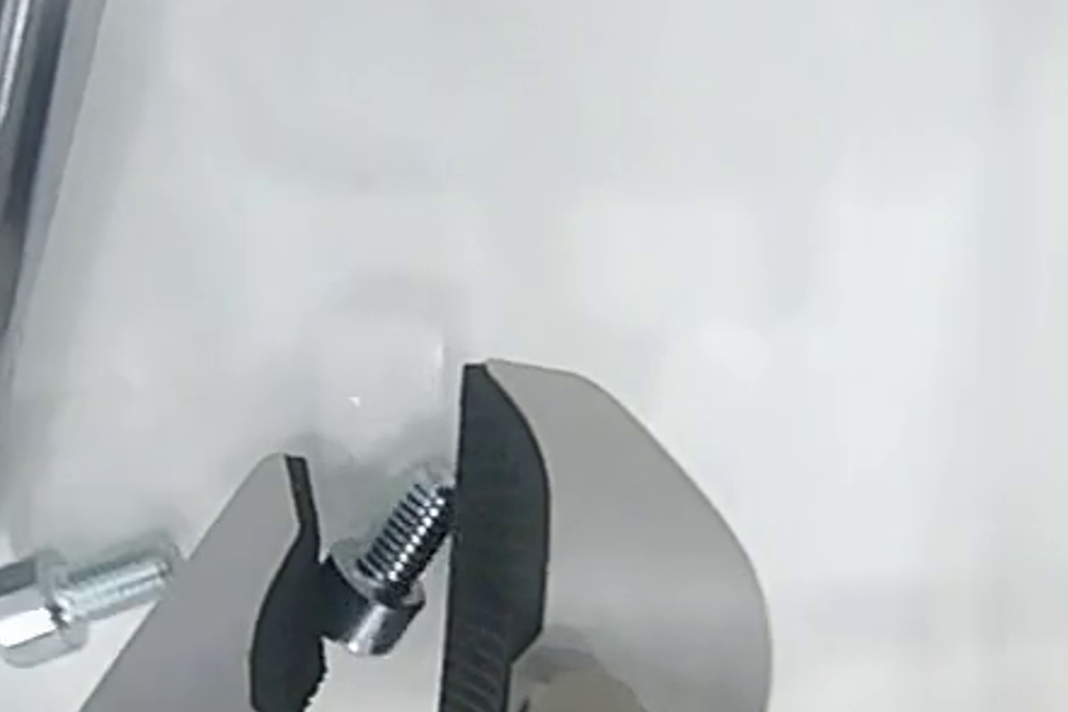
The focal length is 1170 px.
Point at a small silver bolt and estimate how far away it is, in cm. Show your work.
Location: (374, 580)
Opposite edges: (349, 649), (417, 465)
Span in the image = √((417 − 349)² + (649 − 465)²) = 196 px
True span ≈ 2.2 cm
Distance from the camera = focal length × true span / span in the image = 1170 × 2.2 / 196 = 13.1 cm
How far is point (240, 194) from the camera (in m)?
0.12
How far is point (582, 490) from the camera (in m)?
0.10
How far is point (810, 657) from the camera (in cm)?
15.2
